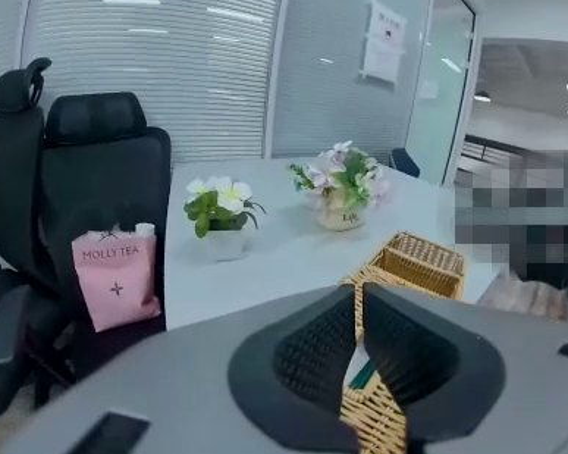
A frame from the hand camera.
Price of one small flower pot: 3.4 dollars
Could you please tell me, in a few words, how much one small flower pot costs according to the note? 3.4 dollars
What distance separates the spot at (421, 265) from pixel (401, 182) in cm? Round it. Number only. 70
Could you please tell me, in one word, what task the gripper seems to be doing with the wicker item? Grasping
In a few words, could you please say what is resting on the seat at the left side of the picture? A pink Molly Tea bag
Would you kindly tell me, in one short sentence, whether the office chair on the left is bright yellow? No, the office chair on the left is black.
